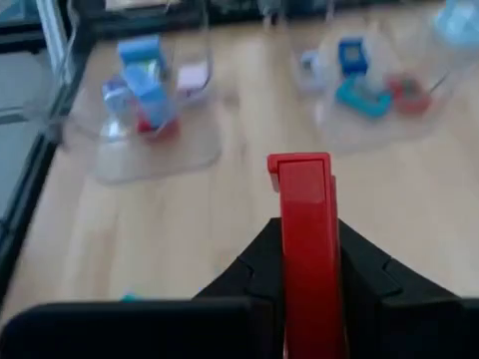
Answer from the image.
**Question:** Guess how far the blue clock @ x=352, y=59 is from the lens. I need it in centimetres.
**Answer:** About 45.6 centimetres from the camera.

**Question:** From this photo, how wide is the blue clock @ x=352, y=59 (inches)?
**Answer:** That'd be about 1.4 inches.

